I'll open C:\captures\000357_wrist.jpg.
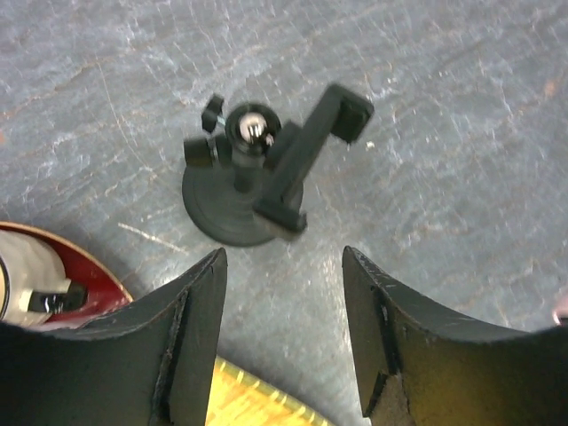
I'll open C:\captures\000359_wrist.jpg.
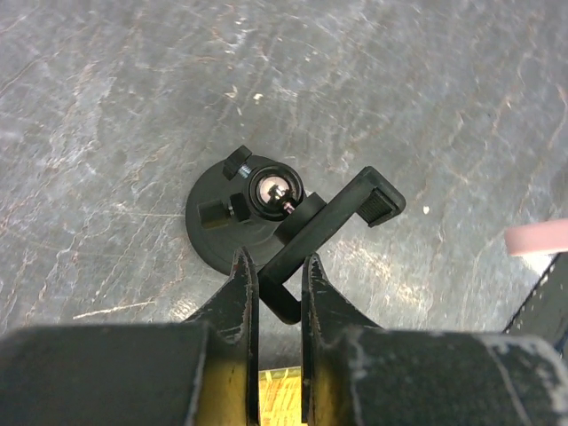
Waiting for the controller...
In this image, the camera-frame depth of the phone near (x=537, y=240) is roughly 0.135 m.
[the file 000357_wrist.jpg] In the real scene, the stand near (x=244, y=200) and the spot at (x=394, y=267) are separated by 0.163 m, point to point.
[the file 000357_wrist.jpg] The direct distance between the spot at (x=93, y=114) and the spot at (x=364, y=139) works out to 0.264 m.
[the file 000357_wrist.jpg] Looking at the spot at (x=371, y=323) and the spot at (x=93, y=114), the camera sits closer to the spot at (x=371, y=323).
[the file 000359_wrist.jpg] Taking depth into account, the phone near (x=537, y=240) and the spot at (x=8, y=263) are 0.367 m apart.
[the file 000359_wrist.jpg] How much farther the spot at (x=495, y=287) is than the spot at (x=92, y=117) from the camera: 0.061 m.
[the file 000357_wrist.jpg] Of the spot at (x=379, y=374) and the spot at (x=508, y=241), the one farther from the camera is the spot at (x=508, y=241).
